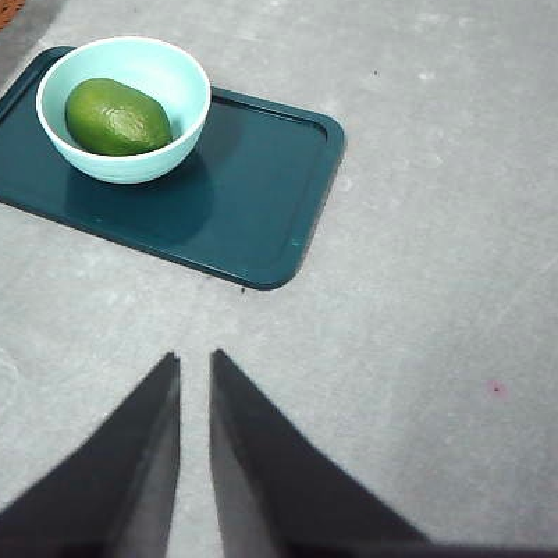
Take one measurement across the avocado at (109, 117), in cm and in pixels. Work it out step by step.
Real size ≈ 7.3 cm
Edges: (66, 117), (167, 117)
Size in the image = 167 - 66 = 101 px
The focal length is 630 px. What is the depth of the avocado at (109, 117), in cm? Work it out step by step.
Distance from the camera = focal length · real size / size in the image = 630 · 7.3 / 101 = 45.5 cm
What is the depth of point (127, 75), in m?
0.478
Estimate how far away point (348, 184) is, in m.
0.460
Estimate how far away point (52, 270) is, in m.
0.423
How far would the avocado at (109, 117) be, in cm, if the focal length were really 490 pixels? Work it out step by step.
Distance from the camera = focal length · real size / size in the image = 490 · 7.3 / 101 = 35.4 cm
